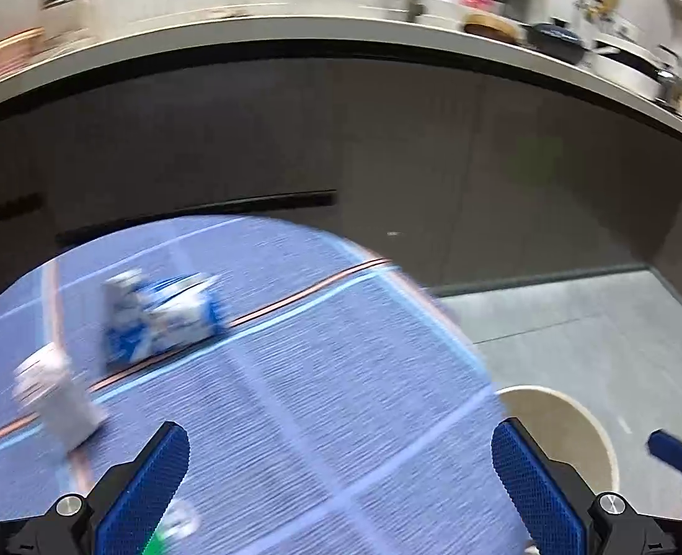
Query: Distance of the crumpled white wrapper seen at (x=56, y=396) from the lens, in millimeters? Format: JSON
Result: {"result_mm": 176}
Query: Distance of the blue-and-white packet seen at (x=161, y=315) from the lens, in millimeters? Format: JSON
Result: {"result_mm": 253}
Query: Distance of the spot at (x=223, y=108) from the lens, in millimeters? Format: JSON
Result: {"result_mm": 677}
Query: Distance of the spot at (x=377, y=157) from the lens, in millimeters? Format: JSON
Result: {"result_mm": 836}
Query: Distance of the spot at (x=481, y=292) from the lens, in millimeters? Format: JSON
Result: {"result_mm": 1244}
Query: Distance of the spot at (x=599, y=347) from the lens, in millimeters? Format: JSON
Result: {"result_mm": 1075}
